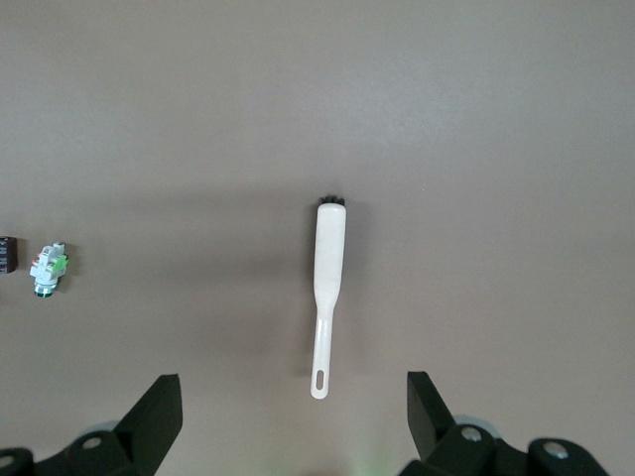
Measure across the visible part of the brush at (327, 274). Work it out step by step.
Physical size ~ 29.6 cm
Opposite edges: (320, 399), (332, 196)
Apparent size = sqrt((332 - 320)**2 + (399 - 196)**2) = 203 px
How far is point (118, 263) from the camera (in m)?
0.593
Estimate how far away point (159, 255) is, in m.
0.588
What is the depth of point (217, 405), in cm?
65.1
